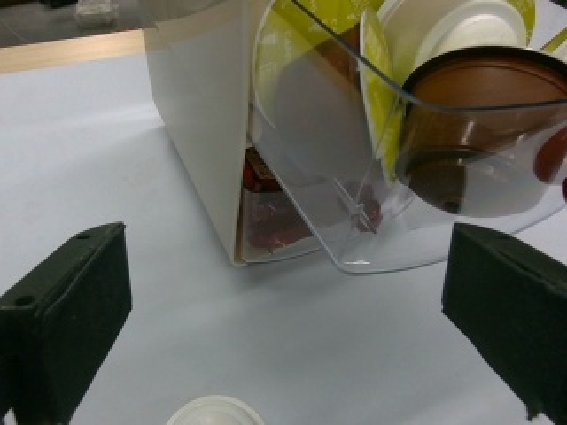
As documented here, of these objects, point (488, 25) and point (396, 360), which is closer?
point (488, 25)

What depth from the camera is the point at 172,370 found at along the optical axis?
18.8cm

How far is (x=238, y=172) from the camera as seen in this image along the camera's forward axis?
15.6 centimetres

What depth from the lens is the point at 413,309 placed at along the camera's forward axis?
0.227 meters

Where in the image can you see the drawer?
(447,151)

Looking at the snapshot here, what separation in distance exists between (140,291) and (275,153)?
0.127 m

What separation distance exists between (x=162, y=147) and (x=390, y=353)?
0.209 m

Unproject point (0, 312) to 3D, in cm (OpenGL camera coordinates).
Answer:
(-4.5, -1.6, -5.7)

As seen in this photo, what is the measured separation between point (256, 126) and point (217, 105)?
1.16 inches

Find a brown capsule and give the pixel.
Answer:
(481, 107)

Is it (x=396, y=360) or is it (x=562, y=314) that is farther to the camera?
(x=396, y=360)

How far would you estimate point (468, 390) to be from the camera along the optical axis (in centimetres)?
20.2

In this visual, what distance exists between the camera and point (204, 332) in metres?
0.202

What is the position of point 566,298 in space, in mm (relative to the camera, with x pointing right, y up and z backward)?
(47, -14, -67)

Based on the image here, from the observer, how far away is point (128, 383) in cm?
18.1

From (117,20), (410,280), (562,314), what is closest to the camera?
(562,314)

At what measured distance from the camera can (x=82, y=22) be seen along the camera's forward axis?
1.650m

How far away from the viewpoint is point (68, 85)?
32.1 centimetres

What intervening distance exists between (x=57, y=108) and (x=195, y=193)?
0.489 ft
